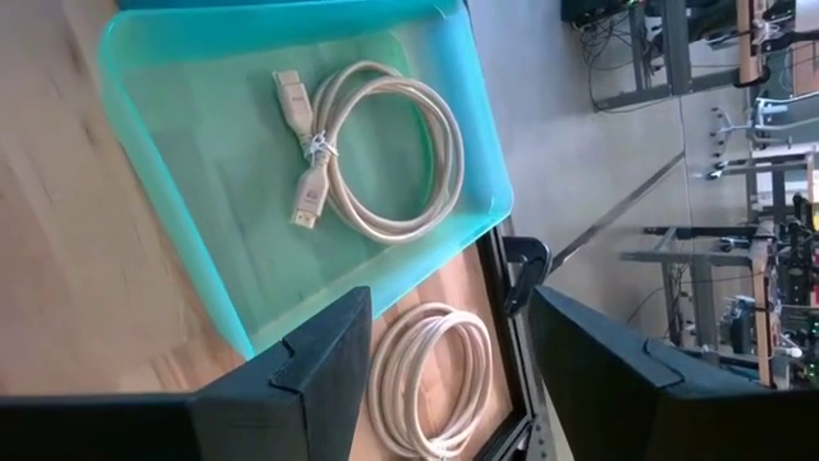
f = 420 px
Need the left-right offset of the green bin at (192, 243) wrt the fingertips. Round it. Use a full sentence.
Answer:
Measured sideways from the fingers, the position of the green bin at (192, 243) is 11 centimeters left.
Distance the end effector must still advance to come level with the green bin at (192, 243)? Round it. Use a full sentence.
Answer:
Measured along the approach axis, the fingertips are short of the green bin at (192, 243) by 8 centimeters.
